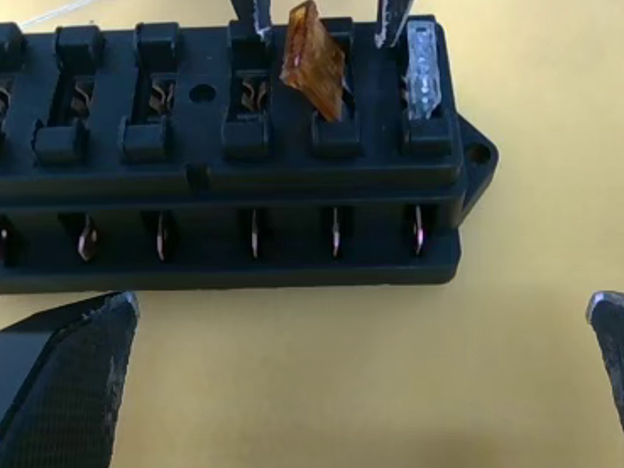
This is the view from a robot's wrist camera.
- What distance separates pixel (484, 190) from the camera? I need it in centimeters. Answer in JSON.
- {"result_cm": 13.0}
- Please report the distance between the lens and pixel (413, 63). I need it in centimeters. Answer in JSON.
- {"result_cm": 11.1}
- What distance separates pixel (242, 12) from the camera? I need it in centimeters. Answer in JSON.
- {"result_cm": 11.4}
